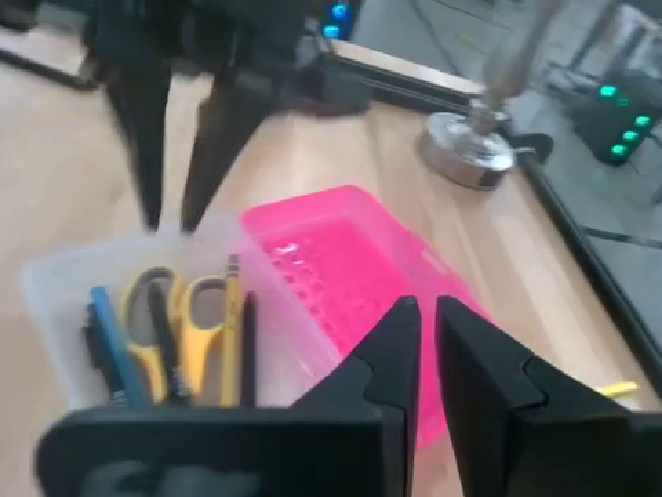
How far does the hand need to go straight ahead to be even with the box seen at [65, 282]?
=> That'd be 5.9 in.
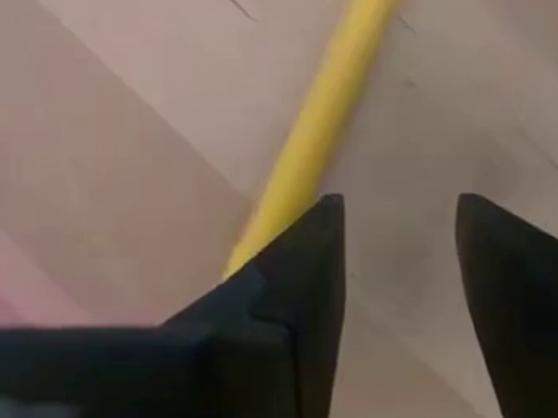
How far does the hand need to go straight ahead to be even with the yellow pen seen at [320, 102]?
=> That'd be 0.6 in.
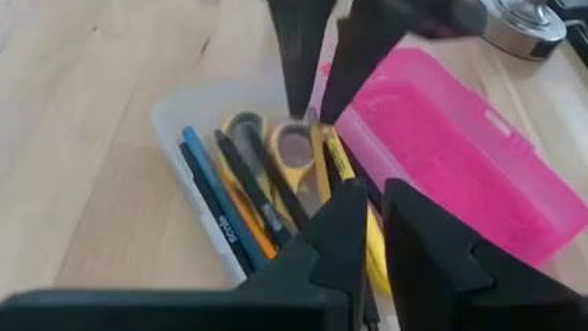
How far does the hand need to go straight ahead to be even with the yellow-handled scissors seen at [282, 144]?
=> That'd be 8.3 in.
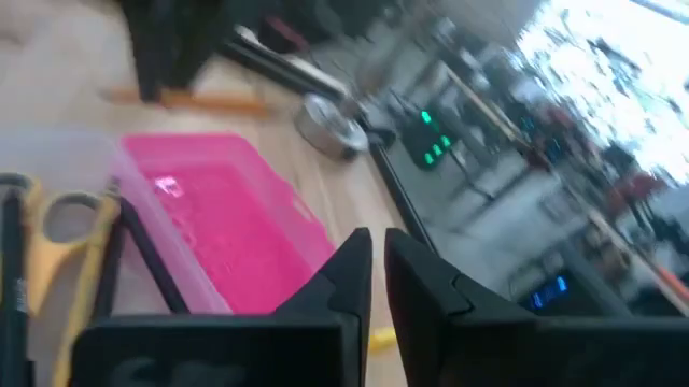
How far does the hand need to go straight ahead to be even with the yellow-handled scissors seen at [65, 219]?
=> That'd be 4.2 in.
